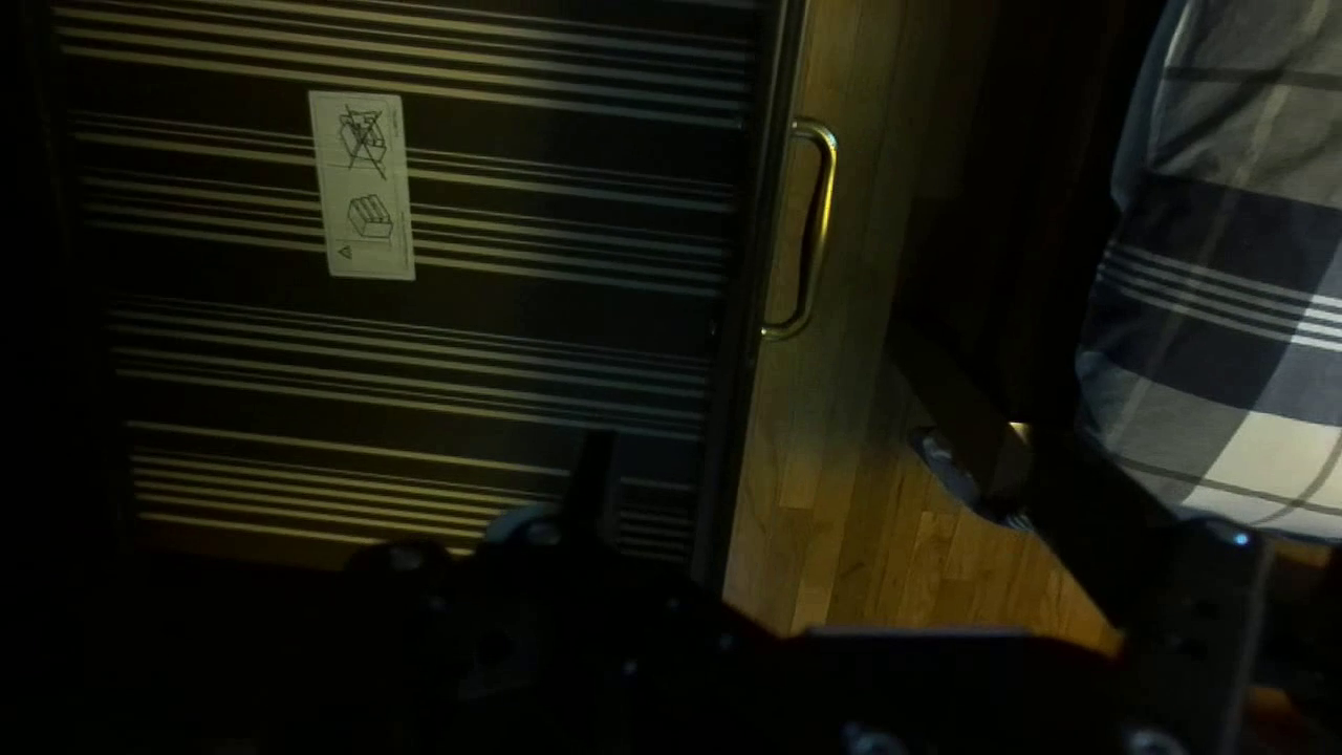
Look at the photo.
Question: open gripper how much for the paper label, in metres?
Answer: 0.050 m.

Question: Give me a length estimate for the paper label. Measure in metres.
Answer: 0.096 m.

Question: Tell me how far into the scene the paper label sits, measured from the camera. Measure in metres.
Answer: 0.412 m.

